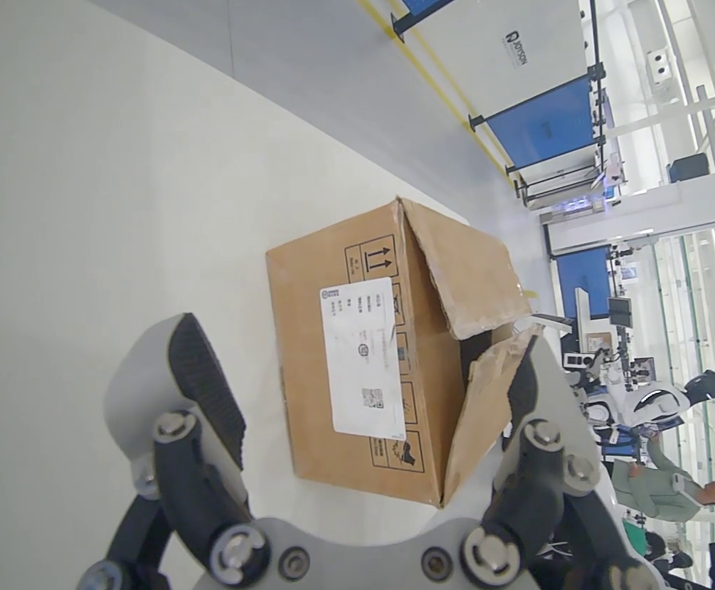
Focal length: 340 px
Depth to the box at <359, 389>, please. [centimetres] About 29.6 centimeters.
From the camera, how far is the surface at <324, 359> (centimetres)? About 32.0 centimeters.
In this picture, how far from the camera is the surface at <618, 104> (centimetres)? About 425.2 centimeters.
